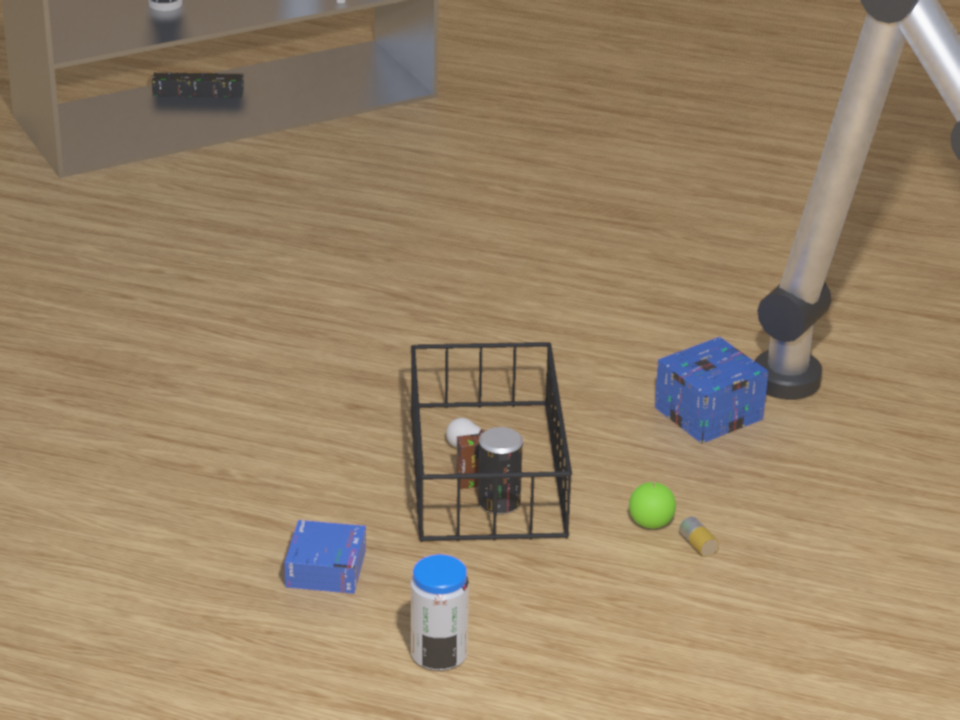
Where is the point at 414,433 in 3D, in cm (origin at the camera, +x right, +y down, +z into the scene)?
(-10.4, 11.7, 366.2)

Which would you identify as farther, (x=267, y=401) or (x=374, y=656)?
(x=267, y=401)

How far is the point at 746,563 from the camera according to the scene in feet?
11.259

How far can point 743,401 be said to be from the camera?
12.135ft

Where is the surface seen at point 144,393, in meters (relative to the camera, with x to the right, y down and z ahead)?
(-0.550, 0.055, 3.785)

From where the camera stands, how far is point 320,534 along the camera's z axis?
339.6 cm

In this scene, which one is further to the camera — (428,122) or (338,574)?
(428,122)

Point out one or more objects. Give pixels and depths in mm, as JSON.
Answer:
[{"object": "box", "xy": [710, 389], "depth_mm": 3650}, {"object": "jar", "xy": [439, 612], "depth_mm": 3153}]

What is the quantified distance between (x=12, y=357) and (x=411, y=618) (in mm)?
1027

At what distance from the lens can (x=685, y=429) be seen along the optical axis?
3.715 metres

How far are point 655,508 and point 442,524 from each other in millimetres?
323

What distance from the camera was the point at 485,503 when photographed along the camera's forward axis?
11.539 feet

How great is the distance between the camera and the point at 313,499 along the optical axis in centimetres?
354.8

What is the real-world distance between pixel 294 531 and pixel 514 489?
0.346 m

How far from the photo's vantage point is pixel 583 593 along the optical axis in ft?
11.042

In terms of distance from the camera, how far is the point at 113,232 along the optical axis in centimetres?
422.6

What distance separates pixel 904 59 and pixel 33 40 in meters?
1.830

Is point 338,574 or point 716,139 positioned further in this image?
point 716,139
